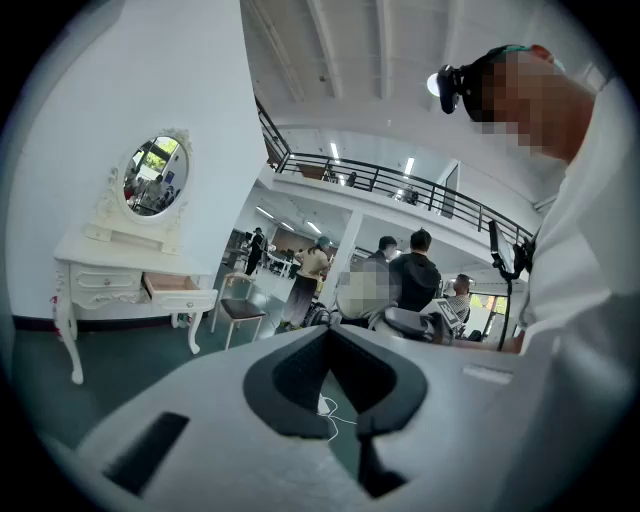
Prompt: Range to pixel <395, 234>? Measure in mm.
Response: 3583 mm

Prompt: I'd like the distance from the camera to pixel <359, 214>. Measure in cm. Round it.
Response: 311 cm

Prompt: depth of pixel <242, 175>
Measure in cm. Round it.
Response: 140 cm

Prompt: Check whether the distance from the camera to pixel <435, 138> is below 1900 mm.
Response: no

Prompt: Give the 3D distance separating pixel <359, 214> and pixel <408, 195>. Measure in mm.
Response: 1679 mm

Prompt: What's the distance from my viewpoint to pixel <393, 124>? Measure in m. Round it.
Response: 3.25 m

